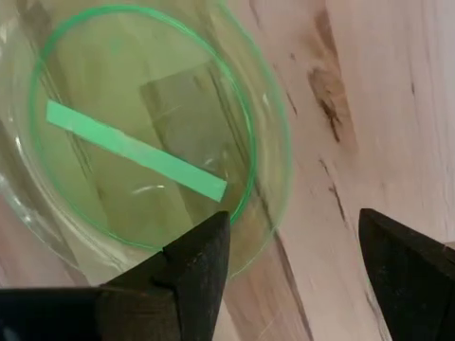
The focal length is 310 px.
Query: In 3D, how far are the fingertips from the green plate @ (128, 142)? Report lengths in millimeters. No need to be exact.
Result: 96
